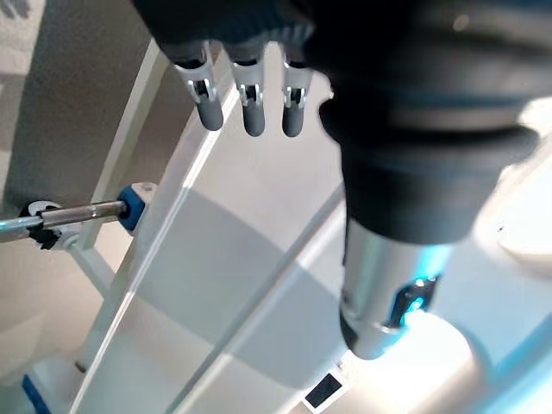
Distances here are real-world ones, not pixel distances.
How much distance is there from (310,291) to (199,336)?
133 mm

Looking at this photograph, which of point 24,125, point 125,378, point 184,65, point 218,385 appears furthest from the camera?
point 24,125

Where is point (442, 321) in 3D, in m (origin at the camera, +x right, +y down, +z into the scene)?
(0.114, 0.071, 0.191)

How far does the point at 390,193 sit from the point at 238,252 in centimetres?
19.5

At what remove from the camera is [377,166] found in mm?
61

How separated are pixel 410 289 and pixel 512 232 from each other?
14.6 cm

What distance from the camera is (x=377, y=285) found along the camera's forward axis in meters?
0.083

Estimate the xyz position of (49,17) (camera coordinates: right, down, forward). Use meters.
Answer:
(-0.411, -0.361, 0.465)

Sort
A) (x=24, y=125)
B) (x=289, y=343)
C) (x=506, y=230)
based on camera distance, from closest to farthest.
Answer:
(x=506, y=230) → (x=289, y=343) → (x=24, y=125)

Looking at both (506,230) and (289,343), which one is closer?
(506,230)

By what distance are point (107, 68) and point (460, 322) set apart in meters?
0.737

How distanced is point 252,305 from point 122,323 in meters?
0.196

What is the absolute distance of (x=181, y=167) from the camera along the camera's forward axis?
0.926ft

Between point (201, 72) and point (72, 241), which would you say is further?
point (72, 241)

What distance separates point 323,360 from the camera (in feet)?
0.689

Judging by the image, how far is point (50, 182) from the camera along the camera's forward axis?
0.622m

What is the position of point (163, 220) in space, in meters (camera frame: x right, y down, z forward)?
(-0.126, -0.001, 0.285)

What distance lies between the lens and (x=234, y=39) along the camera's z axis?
67mm

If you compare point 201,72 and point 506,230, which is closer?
point 201,72

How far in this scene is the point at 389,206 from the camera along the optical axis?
0.066m

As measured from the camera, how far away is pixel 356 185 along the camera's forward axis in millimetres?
68

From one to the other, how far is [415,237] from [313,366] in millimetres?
183

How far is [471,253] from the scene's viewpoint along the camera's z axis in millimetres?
174
